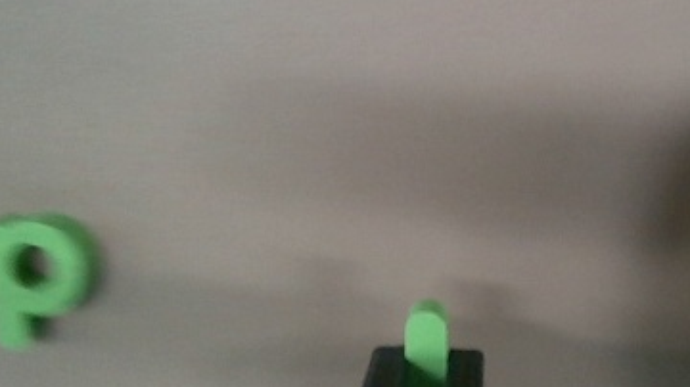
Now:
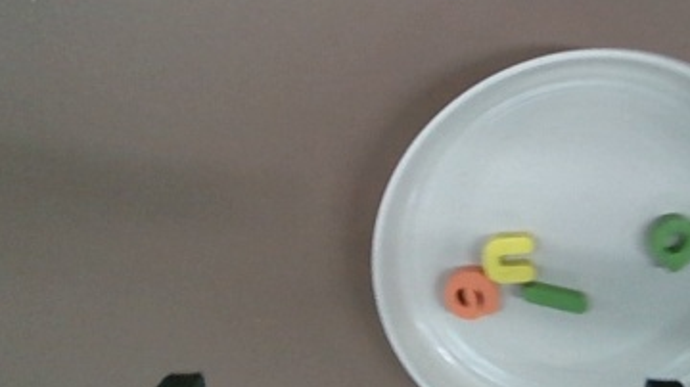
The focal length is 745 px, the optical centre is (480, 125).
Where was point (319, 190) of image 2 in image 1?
[609, 190]
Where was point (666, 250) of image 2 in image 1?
out of view
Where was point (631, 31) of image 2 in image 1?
out of view
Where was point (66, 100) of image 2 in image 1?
out of view
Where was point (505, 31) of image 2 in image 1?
out of view
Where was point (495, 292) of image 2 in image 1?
out of view
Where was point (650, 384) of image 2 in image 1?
on the gripper
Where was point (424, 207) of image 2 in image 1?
out of view
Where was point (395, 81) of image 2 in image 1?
out of view
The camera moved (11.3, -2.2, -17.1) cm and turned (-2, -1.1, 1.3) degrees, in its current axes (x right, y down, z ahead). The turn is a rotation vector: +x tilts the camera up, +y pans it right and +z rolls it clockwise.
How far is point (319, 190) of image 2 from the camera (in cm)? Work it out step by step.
Same point in image 1: (609, 190)
Lens distortion: small
With the camera's turn undone = (609, 190) rotated by (2, 1.1, -1.3) degrees = (625, 161)
Parallax in x = 625 - 319 = 306 px
Pixels from centre = 625 - 480 = 145 px
Depth = (focal length × move right - pixels from centre × move ahead) / parallax = (745 × 11.3 - 145 × (-17.1)) / 306 = (8418.5 - (-2479.5)) / 306 = 10898 / 306 = 35.6 cm
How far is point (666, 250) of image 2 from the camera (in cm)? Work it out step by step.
Same point in image 1: out of view, so can't triangulate
Depth ≈ 36.1 cm
